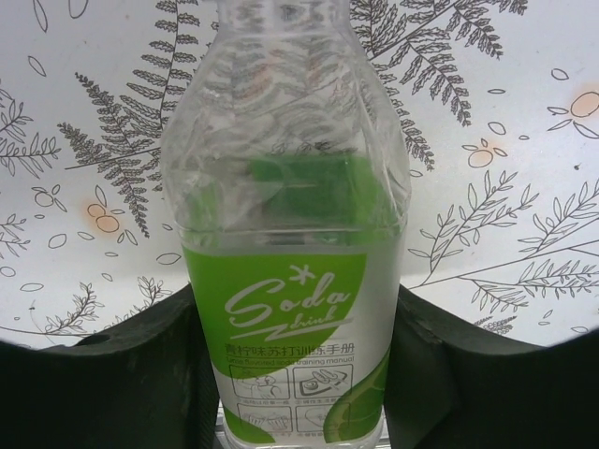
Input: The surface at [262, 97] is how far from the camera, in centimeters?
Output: The range from the camera to the surface at [262, 97] is 10.1 centimeters.
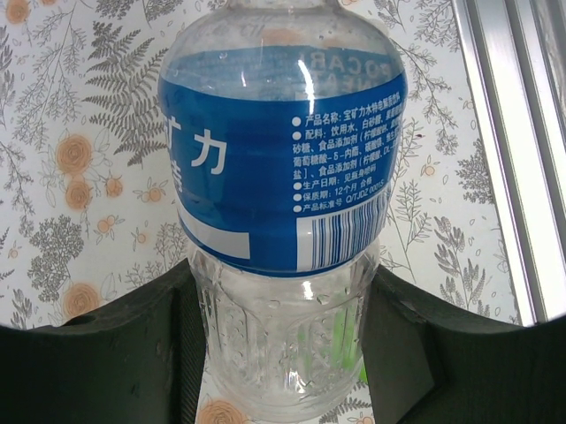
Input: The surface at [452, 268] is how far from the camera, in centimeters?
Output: The range from the camera to the surface at [452, 268] is 27.9 centimeters.
